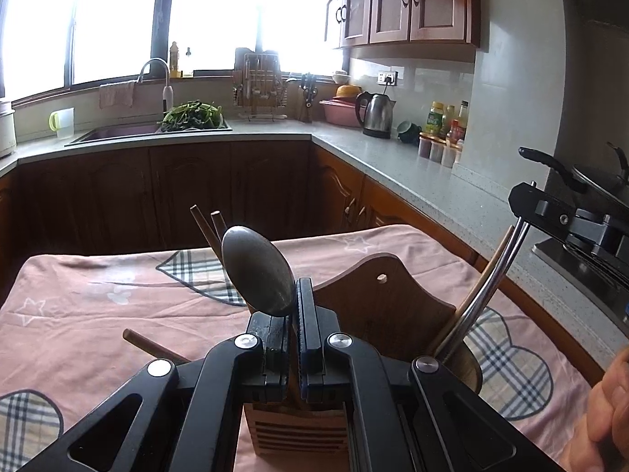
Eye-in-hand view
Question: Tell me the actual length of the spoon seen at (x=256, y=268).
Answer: The physical length of the spoon seen at (x=256, y=268) comes to roughly 35 millimeters.

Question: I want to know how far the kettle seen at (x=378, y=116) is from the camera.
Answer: The estimated depth of the kettle seen at (x=378, y=116) from the camera is 1287 millimeters.

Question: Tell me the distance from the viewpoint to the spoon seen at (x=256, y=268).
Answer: The z-distance from the camera to the spoon seen at (x=256, y=268) is 86 millimeters.

